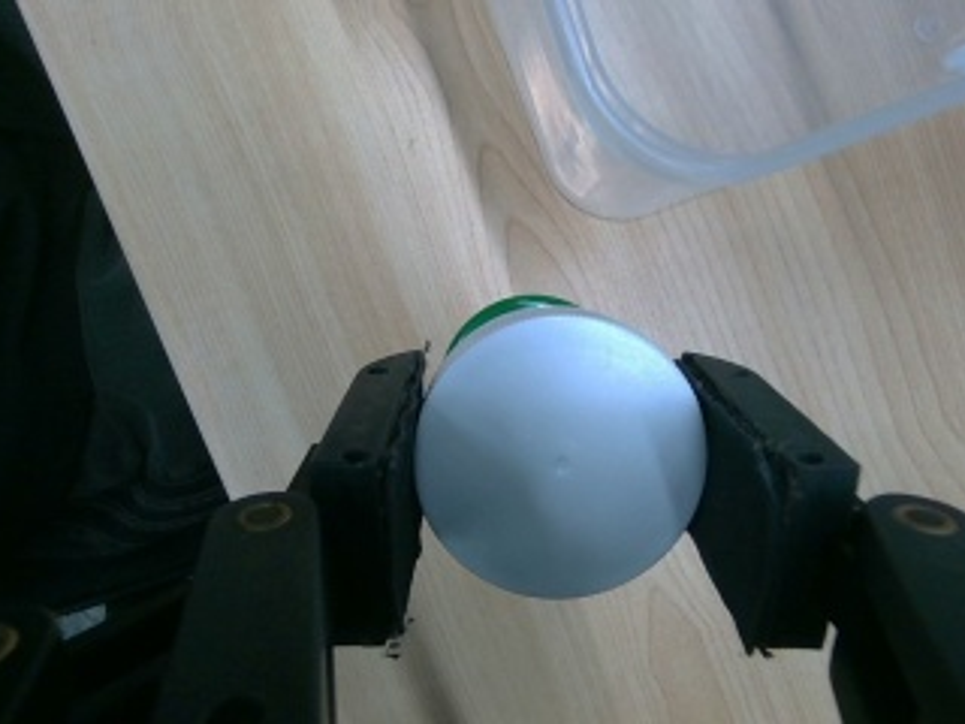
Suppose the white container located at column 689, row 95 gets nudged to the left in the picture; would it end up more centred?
Yes.
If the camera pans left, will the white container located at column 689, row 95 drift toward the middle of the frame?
No.
